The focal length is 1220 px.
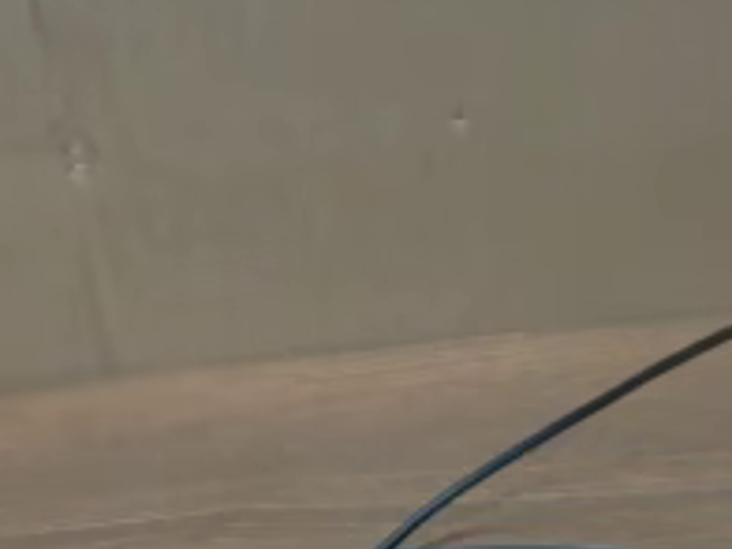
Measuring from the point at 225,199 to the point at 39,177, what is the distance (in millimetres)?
97

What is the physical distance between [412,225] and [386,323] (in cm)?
5.4

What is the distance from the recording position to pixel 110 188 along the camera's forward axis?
618 millimetres

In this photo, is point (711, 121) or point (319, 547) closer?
point (319, 547)

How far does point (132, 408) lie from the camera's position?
23.92 inches

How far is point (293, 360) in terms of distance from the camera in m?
0.639

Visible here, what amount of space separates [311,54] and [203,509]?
227mm

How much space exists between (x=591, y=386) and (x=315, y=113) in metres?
0.187

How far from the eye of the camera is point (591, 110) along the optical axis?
23.56 inches

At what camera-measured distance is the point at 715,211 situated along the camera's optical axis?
2.008 feet

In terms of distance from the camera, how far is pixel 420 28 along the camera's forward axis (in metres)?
0.589

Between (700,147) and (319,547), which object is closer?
(319,547)

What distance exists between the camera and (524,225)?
0.618 m

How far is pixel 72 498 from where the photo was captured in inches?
20.69

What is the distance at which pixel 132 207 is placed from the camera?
2.038ft

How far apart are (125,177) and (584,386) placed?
0.250 metres

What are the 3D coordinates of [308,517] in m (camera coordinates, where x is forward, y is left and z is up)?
(0.488, 0.024, -0.099)

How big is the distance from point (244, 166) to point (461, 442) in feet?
0.598

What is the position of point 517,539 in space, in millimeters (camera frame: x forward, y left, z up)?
(456, -56, -101)

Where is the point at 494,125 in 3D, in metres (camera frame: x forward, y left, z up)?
(0.602, -0.061, 0.071)

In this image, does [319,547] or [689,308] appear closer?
[319,547]
